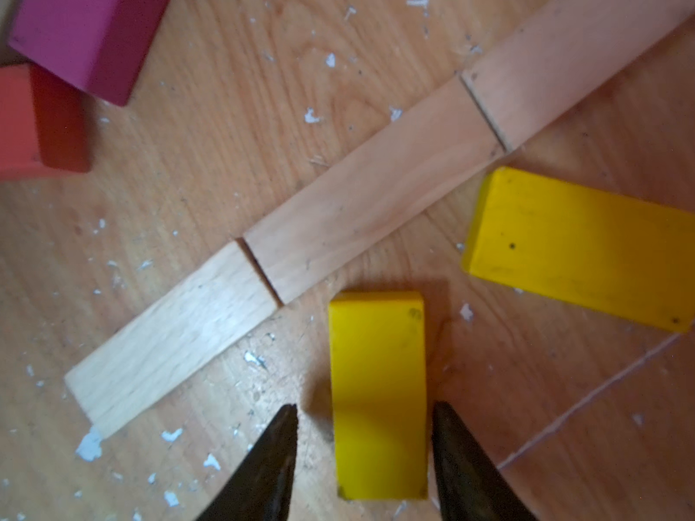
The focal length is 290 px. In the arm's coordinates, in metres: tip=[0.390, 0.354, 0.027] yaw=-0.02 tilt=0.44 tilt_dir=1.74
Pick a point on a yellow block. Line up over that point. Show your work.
Yellow block: at (377, 383)
Where the gripper would land: (367, 420)
Error right in the picture ~ 0.004 m
Error up in the picture ~ 0.016 m
Picture right, in the arm's axes = (cos(yaw), sin(yaw)) = (cos(-0.02), sin(-0.02)) = (1.000, -0.020)
Picture up, in the arm's axes = (-sin(yaw), cos(yaw)) = (0.020, 1.000)
Move = error right * picture right + error up * picture up = 0.004 * (1.000, -0.020) + 0.016 * (0.020, 1.000) = (0.004, 0.016) m
Target = tip + move = (0.390, 0.354) + (0.004, 0.016) = (0.394, 0.370) m
Length of the move = sqrt(0.004**2 + 0.016**2) = 0.016 m
Already lined up (within 0.02 m)? 0.016 < 0.02, so yes
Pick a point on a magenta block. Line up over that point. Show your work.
Magenta block: at (80, 40)
Where the gripper would land: (367, 420)
Error right in the picture ~ -0.090 m
Error up in the picture ~ 0.112 m
Picture right, in the arm's axes = (cos(yaw), sin(yaw)) = (cos(-0.02), sin(-0.02)) = (1.000, -0.020)
Picture up, in the arm's axes = (-sin(yaw), cos(yaw)) = (0.020, 1.000)
Move = error right * picture right + error up * picture up = -0.090 * (1.000, -0.020) + 0.112 * (0.020, 1.000) = (-0.088, 0.114) m
Target = tip + move = (0.390, 0.354) + (-0.088, 0.114) = (0.302, 0.468) m
Length of the move = sqrt((-0.088)**2 + 0.114**2) = 0.144 m
Already lined up (within 0.02 m)? 0.144 >= 0.02, so no
